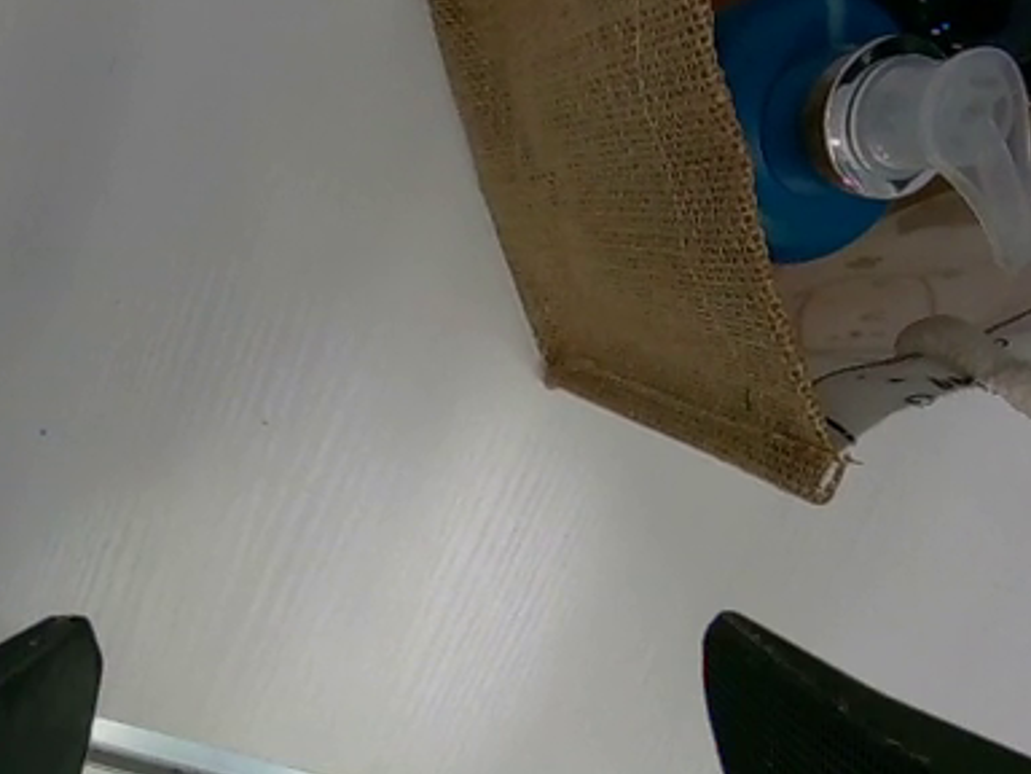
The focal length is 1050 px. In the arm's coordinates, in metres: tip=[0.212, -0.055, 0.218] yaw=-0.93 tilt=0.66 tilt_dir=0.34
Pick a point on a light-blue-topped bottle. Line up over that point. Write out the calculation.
Light-blue-topped bottle: pixel (857, 114)
Going straight down, the gripper lands at: (257, 414)
Offset right in the picture ~ 0.094 m
Offset up in the picture ~ 0.077 m
Picture right, in the arm's axes = (cos(yaw), sin(yaw)) = (cos(-0.93), sin(-0.93)) = (0.598, -0.802)
Picture up, in the arm's axes = (-sin(yaw), cos(yaw)) = (0.802, 0.598)
Move = offset right * picture right + offset up * picture up = 0.094 * (0.598, -0.802) + 0.077 * (0.802, 0.598) = (0.118, -0.029) m
New position = tip + move = (0.212, -0.055) + (0.118, -0.029) = (0.330, -0.084) m
Length of the move = sqrt(0.118**2 + (-0.029)**2) = 0.122 m
Lined up before the move (within 0.02 m)? 0.122 >= 0.02, so no
